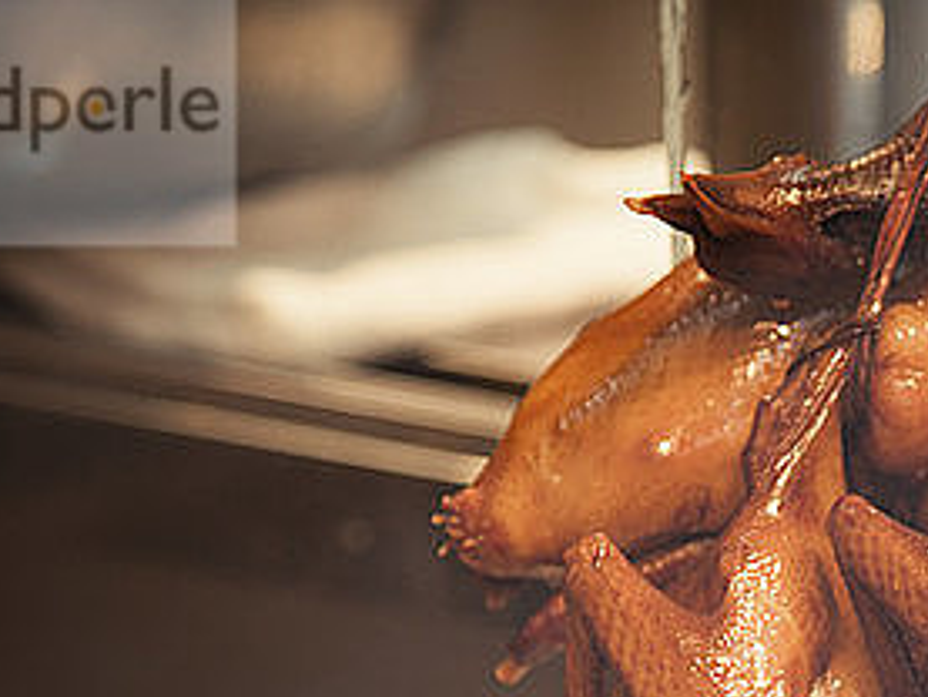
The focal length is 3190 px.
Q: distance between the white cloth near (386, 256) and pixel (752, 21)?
19 cm
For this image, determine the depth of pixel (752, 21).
135 cm
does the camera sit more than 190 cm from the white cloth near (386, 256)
no
